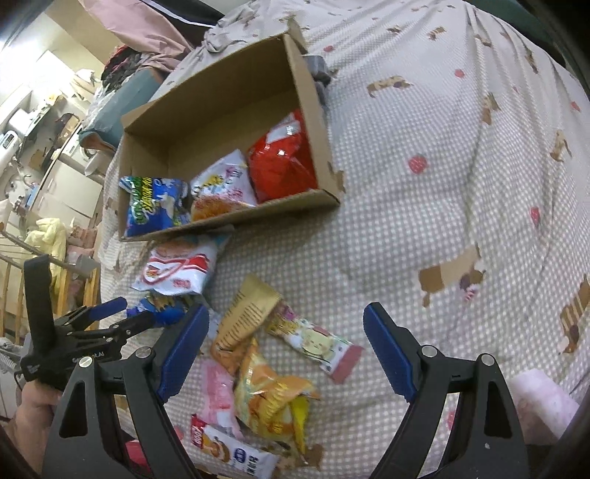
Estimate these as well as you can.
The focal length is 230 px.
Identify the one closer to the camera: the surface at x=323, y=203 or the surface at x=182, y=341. The surface at x=182, y=341
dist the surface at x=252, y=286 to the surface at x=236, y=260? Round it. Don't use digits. Four centimetres
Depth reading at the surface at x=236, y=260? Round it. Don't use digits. Twenty-six centimetres
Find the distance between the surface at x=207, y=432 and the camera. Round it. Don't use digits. Seventeen centimetres
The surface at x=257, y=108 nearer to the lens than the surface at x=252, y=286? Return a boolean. False
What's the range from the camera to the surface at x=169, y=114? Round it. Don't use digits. Twenty-six centimetres
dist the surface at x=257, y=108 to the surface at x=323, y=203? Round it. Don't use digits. Eighteen centimetres
